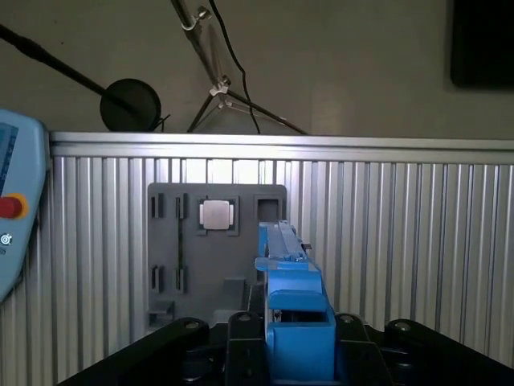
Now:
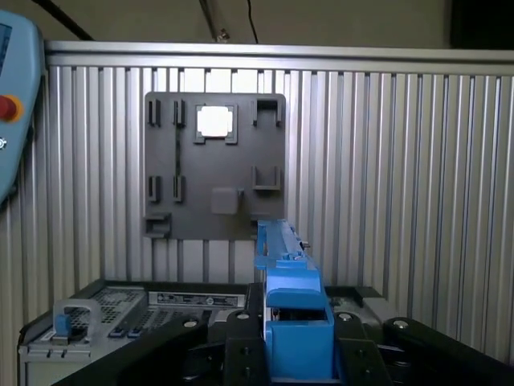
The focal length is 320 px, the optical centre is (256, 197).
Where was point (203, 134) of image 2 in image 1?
[205, 227]
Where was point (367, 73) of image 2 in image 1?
[367, 163]
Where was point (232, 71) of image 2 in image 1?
[233, 161]
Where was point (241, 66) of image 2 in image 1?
[242, 156]
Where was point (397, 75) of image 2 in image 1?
[396, 165]
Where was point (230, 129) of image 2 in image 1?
[231, 222]
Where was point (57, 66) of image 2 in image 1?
[61, 156]
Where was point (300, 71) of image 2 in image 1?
[301, 161]
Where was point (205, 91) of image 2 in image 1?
[207, 182]
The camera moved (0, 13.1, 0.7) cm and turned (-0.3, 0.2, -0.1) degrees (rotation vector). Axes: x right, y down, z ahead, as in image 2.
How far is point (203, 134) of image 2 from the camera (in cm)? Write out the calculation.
In image 1: (205, 227)
Lens distortion: small
With the camera's turn undone = (205, 227) rotated by (0.3, -0.2, 0.1) degrees = (204, 225)
Shift in y = 225 − 134 = 91 px
Pixels from centre = 225 − 197 = 28 px
Depth = (focal length × move down − pixels from centre × move ahead) / shift = (320 × 13.1 − 28 × 0.7) / 91 = (4192 − 19.6) / 91 = 4172.4 / 91 = 45.9 cm
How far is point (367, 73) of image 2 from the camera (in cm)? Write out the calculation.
In image 1: (367, 163)
Lens distortion: small
With the camera's turn undone = (367, 163) rotated by (0.3, -0.2, 0.1) degrees = (366, 162)
Shift in y = 162 − 73 = 89 px
Pixels from centre = 162 − 197 = -35 px
Depth = (focal length × move down − pixels from centre × move ahead) / shift = (320 × 13.1 − (-35) × 0.7) / 89 = (4192 − (-24.5)) / 89 = 4216.5 / 89 = 47.4 cm
